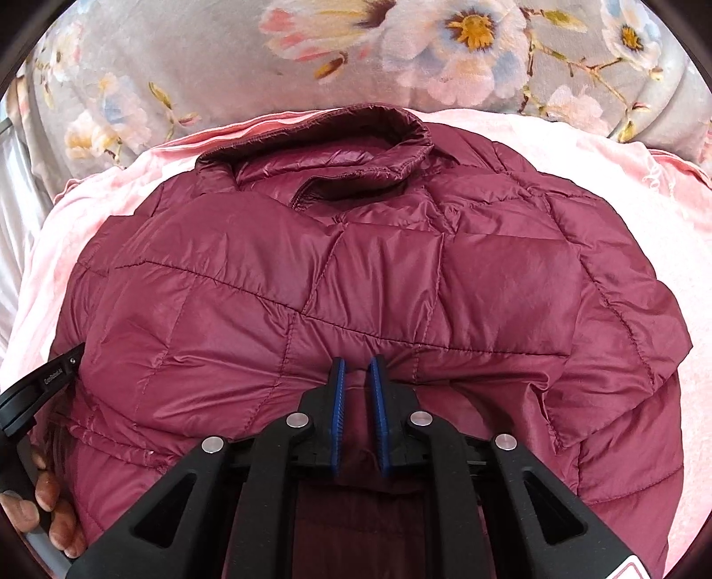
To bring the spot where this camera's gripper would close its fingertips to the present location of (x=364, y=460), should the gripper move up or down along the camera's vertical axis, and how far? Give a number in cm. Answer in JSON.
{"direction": "down", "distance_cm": 1.9}

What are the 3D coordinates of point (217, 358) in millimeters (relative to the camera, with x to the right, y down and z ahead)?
(-64, 26, 112)

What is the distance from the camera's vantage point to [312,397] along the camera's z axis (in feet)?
0.294

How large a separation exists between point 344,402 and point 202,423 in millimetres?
66

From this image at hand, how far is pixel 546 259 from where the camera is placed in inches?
3.97

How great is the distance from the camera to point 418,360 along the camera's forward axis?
106mm

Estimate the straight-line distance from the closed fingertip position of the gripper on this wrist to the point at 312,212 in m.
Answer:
0.122

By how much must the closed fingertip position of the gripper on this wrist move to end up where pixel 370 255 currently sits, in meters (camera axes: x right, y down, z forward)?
(0.005, -0.058, 0.002)

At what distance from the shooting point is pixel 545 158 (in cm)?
23.5

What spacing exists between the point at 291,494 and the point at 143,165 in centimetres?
58.0

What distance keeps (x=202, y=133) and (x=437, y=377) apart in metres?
0.483

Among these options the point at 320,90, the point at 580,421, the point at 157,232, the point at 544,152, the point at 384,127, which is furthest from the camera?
the point at 320,90

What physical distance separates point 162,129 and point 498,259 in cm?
55.4

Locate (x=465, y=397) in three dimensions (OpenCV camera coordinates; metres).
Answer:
(0.042, 0.038, 0.097)

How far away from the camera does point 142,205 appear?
26.2cm

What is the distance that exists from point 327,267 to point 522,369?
3.83 inches

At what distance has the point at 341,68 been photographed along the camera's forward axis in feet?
0.866

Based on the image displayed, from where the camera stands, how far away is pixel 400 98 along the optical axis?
0.311 metres

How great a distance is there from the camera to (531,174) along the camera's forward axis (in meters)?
0.151

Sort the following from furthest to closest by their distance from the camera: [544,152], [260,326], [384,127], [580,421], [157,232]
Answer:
[544,152]
[384,127]
[157,232]
[260,326]
[580,421]

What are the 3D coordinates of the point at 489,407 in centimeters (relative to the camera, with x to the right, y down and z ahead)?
(5.0, 4.1, 9.0)

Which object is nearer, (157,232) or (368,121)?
(157,232)

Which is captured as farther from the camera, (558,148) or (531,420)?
(558,148)

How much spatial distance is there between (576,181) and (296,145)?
0.296 meters

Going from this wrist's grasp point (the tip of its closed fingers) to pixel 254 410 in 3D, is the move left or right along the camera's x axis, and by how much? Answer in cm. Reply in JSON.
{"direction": "left", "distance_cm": 4.5}

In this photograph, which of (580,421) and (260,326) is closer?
(580,421)

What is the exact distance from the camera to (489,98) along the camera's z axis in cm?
29.4
